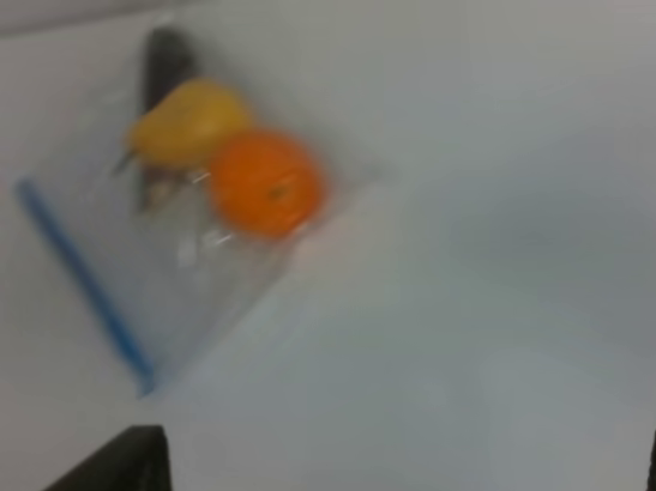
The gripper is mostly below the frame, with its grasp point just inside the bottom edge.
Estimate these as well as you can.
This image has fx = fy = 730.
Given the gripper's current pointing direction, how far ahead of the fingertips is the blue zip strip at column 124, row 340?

about 36.8 centimeters

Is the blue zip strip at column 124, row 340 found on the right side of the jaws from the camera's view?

no

